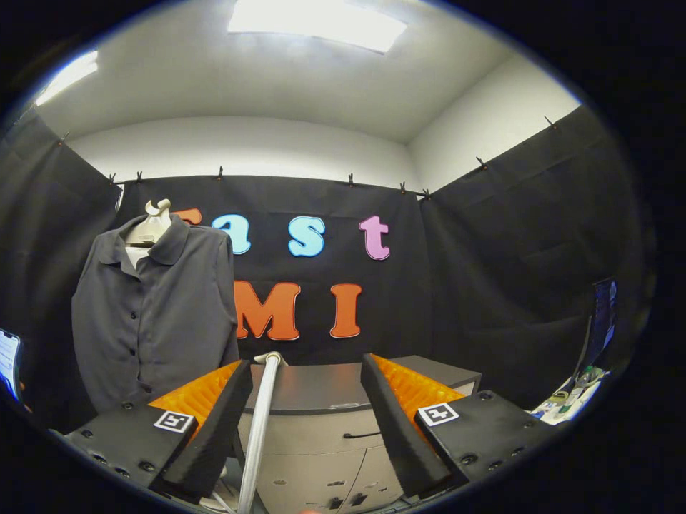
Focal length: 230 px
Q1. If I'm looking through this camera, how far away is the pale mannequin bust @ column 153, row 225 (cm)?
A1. 44.6

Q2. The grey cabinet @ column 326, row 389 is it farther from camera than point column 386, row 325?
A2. no

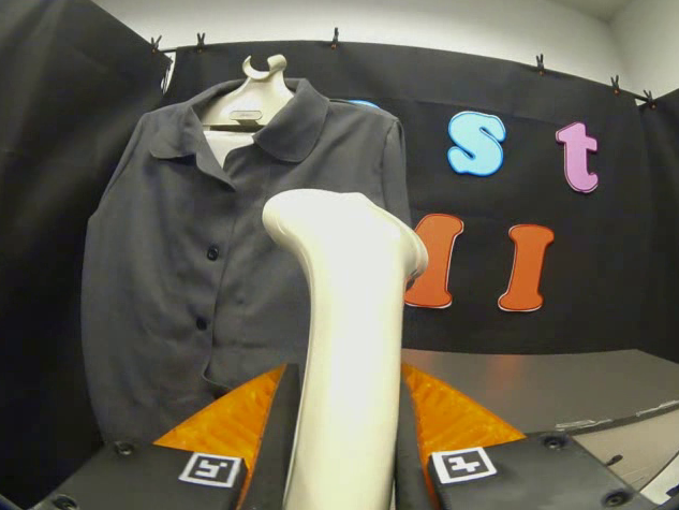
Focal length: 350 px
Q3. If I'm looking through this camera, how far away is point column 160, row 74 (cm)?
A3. 124.6

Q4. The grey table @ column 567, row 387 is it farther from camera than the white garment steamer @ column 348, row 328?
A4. yes

